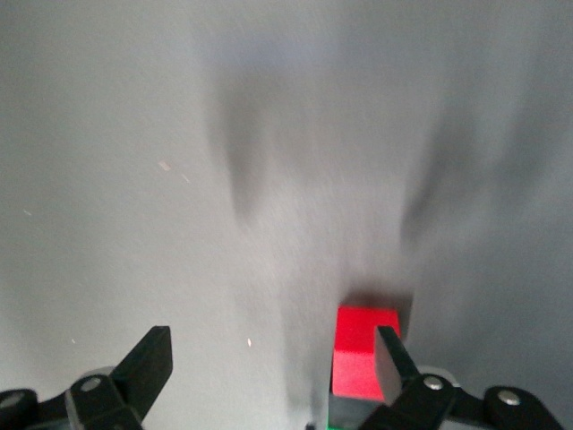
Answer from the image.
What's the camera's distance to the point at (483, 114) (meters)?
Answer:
0.143 meters or so.
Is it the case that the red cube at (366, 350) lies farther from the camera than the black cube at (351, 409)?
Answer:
no
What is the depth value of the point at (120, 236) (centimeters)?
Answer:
Close to 20.7 centimeters.
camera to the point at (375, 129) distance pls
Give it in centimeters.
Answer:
About 15.4 centimeters from the camera.
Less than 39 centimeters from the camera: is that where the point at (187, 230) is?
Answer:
yes
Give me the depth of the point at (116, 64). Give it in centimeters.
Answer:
The point at (116, 64) sits about 16.1 centimeters away.
